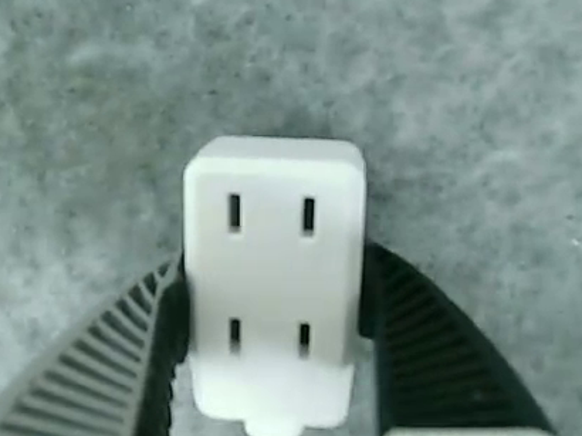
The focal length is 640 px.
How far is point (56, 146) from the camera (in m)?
0.133
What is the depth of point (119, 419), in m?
0.082
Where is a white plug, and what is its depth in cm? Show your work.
Location: (273, 206)
Edge pixels: (190, 289), (358, 289)
Span in the image = 358 − 190 = 168 px
Actual span ≈ 2.9 cm
Depth = focal length × actual span / span in the image = 640 × 2.9 / 168 = 11.0 cm
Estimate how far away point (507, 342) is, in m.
0.125
